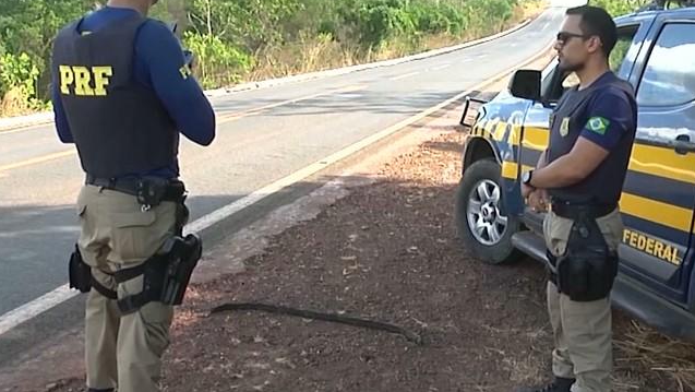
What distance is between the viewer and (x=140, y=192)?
3.02 metres

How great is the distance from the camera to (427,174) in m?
9.46

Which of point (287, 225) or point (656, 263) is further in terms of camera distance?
point (287, 225)

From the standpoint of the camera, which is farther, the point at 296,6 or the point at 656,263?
the point at 296,6

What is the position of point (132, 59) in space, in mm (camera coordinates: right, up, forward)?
(-761, 485, 2900)

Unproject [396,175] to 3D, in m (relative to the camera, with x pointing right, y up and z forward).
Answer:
(0.58, 0.24, 9.45)

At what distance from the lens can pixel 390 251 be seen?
6154 millimetres

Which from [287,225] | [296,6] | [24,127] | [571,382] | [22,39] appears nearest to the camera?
[571,382]

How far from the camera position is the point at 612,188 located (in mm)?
3222

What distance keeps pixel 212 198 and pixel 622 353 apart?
17.1 ft

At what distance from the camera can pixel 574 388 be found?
132 inches

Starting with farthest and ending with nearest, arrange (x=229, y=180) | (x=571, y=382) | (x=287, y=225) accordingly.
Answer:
(x=229, y=180), (x=287, y=225), (x=571, y=382)

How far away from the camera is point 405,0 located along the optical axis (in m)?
49.5

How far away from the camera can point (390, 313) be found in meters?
4.84

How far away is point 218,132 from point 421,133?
11.2ft

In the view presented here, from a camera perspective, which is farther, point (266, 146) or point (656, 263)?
point (266, 146)

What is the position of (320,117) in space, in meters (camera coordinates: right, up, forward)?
(-0.53, 1.55, 15.86)

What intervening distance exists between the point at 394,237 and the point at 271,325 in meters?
2.08

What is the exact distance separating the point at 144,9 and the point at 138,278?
1000 millimetres

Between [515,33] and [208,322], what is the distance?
61.0 m

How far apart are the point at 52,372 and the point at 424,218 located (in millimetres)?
3719

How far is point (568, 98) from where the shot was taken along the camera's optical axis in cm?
334

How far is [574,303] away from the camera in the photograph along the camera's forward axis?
3297 millimetres
